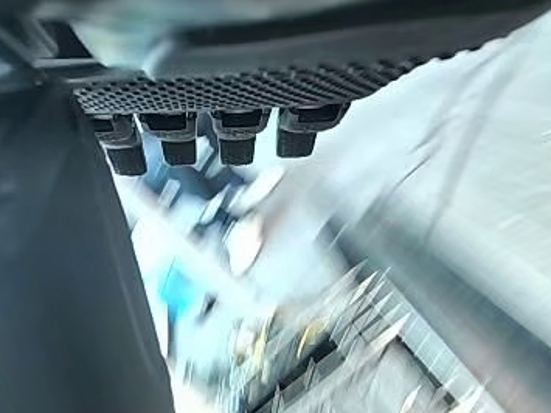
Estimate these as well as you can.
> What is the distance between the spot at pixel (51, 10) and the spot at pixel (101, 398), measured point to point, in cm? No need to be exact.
Around 5 cm, point to point.
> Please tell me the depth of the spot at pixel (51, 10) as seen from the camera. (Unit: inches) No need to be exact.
The depth is 2 in.
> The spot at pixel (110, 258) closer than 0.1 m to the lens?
Yes.
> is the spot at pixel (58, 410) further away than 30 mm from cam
Yes.
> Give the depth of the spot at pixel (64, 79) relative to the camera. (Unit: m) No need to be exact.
Depth: 0.06 m.
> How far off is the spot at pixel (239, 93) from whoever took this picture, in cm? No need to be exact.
Roughly 8 cm.
